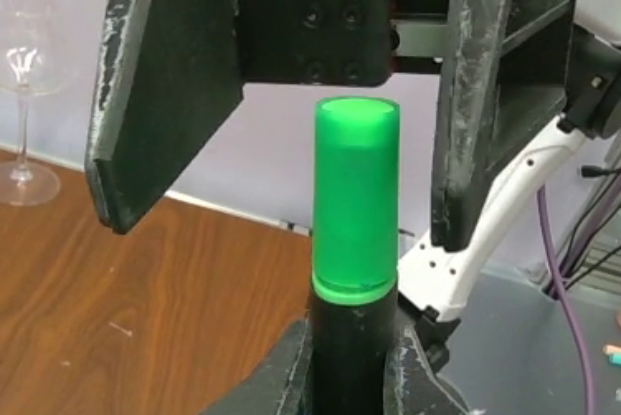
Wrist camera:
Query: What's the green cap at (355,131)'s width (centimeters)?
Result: 1.4
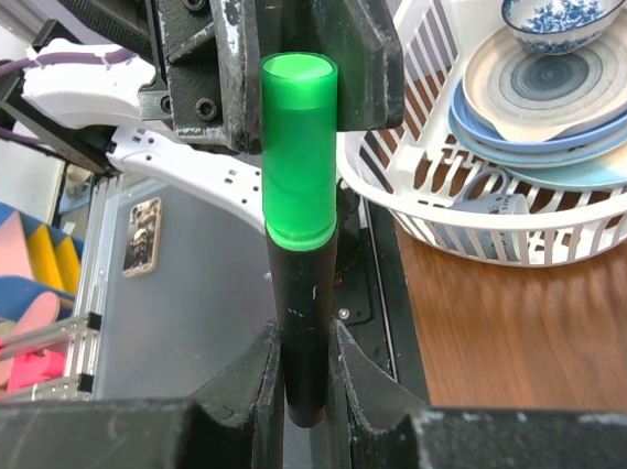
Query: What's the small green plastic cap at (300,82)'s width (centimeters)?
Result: 1.4
